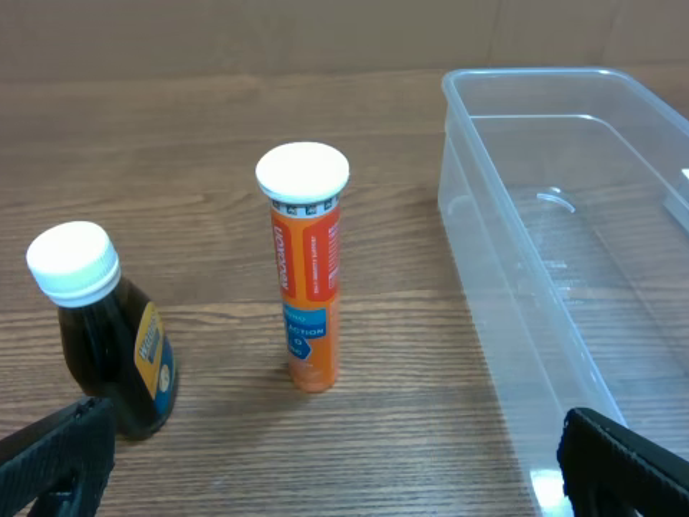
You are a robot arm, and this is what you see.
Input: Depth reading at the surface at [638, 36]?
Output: About 22.6 in.
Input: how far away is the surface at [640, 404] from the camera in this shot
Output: About 9.9 in.
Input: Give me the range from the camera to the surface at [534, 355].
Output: About 7.8 in.
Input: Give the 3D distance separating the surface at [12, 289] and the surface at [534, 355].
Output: About 12.7 in.
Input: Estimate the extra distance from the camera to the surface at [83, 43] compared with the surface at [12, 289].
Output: About 8.7 in.
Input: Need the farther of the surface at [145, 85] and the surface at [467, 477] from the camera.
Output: The surface at [145, 85].
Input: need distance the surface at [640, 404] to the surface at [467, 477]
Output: About 4.3 in.
